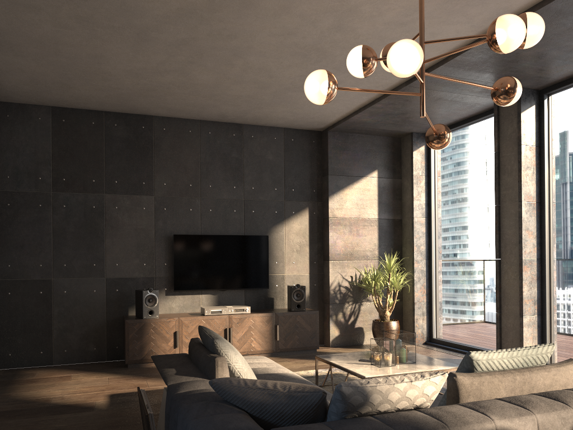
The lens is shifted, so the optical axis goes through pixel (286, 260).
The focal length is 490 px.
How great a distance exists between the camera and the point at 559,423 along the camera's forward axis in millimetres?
2016

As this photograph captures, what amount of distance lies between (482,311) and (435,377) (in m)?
4.50

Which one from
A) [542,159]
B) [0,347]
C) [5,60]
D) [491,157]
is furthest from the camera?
[491,157]

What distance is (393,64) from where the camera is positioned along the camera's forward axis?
8.39ft

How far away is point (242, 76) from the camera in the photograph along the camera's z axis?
16.3 ft

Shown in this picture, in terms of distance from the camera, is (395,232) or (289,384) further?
(395,232)

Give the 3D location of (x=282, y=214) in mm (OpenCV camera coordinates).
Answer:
(-50, -639, 6841)

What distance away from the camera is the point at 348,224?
699cm

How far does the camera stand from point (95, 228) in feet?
19.6

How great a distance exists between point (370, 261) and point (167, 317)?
299cm

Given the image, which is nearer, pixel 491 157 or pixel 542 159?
pixel 542 159

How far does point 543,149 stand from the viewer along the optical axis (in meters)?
5.24

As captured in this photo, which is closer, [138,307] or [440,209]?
[138,307]

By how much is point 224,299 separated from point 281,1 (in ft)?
12.8

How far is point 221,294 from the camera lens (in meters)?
6.53

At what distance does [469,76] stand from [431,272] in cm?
295

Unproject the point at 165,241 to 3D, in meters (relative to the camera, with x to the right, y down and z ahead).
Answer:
(-1.54, -0.25, 6.28)

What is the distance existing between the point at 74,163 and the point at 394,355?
434 centimetres

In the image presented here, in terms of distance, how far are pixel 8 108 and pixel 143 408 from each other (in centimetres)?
447

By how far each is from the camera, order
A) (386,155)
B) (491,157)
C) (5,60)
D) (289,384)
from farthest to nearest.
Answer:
(386,155), (491,157), (5,60), (289,384)

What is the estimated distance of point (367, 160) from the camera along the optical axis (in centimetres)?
710

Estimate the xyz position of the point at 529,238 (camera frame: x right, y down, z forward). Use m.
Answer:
(2.56, -0.23, 5.22)

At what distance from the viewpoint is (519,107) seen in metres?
5.22
